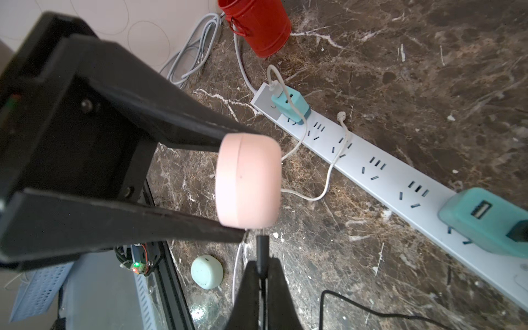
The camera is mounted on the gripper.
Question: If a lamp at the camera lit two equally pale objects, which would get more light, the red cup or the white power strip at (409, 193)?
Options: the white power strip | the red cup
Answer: the white power strip

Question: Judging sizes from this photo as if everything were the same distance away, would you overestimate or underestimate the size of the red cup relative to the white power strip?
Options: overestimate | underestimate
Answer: underestimate

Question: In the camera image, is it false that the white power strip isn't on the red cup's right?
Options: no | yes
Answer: yes

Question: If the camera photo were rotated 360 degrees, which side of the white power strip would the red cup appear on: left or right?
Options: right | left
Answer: left

